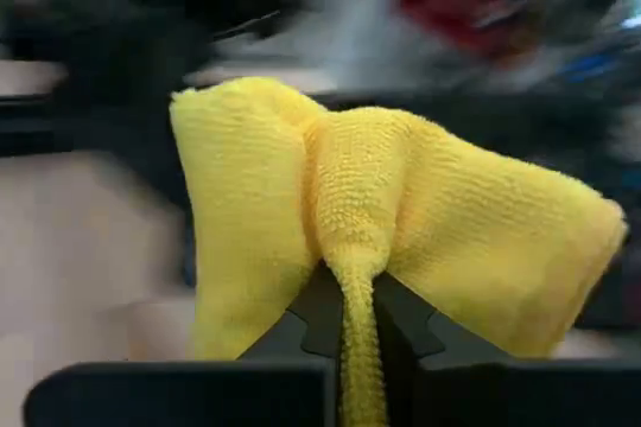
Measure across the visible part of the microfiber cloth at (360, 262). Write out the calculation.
Actual size ≈ 10.6 cm
Edges: (190, 194), (557, 341)
Apparent size = √((557 - 190)² + (341 - 194)²) = 395 px
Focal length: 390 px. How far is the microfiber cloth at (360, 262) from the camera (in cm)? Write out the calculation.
Depth = focal length × actual size / apparent size = 390 × 10.6 / 395 = 10.5 cm
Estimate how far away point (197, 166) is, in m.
0.105
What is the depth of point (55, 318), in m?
0.263
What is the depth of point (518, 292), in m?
0.098
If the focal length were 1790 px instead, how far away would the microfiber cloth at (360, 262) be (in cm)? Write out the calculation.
Depth = focal length × actual size / apparent size = 1790 × 10.6 / 395 = 48.0 cm
